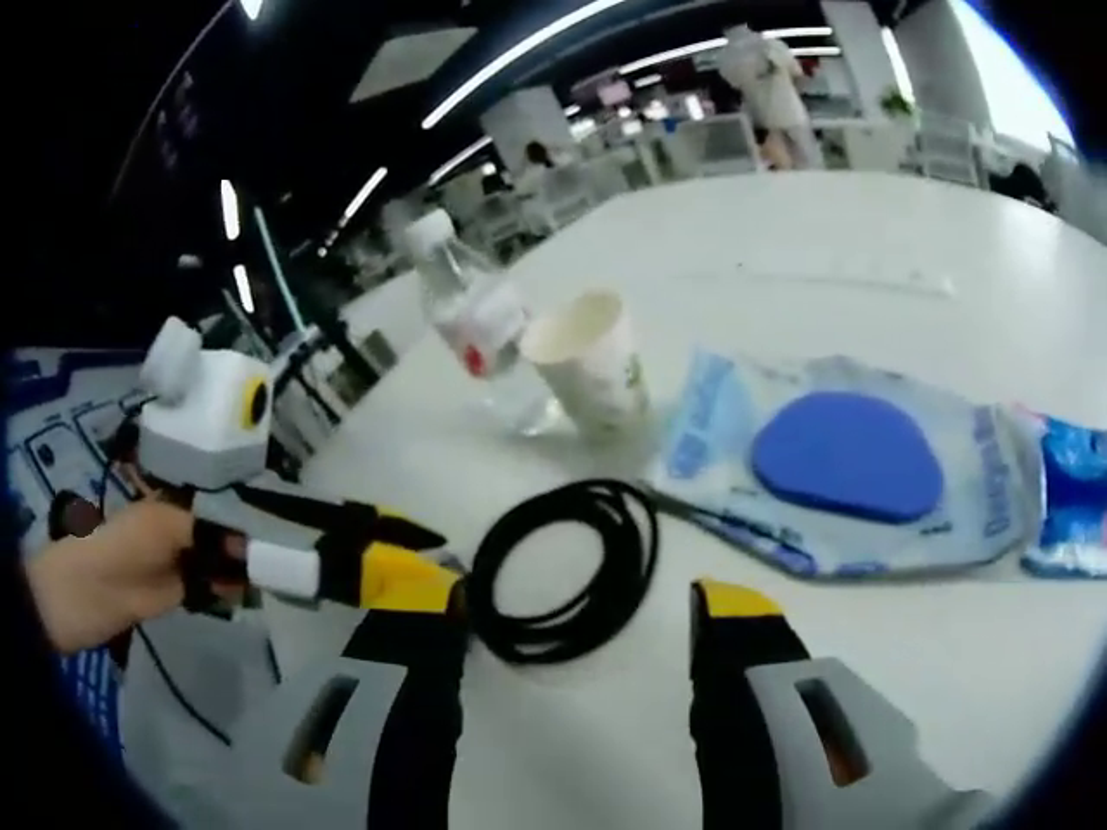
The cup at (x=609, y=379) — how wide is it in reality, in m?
0.051 meters

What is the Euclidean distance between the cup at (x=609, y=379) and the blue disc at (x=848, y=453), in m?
0.134 meters

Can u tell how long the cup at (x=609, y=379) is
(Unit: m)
0.087 meters

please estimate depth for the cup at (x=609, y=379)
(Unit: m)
0.198 meters

